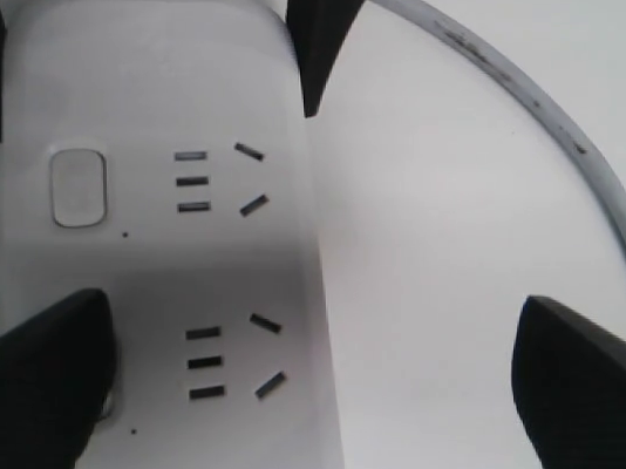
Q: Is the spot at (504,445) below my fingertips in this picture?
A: Yes.
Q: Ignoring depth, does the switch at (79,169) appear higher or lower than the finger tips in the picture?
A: The switch at (79,169) is higher in the picture.
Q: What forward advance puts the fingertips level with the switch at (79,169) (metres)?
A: In the gripper's forward direction, the gap from the tips to the switch at (79,169) measures 0.015 m.
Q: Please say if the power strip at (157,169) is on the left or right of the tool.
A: With respect to the fingers, the power strip at (157,169) is located on the left.
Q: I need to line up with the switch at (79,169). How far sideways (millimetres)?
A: Lining my fingers up with the switch at (79,169) takes a sideways move of 48 mm to the left.
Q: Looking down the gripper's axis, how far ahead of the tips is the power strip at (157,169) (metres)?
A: In the gripper's forward direction, the gap from the tips to the power strip at (157,169) measures 0.018 m.
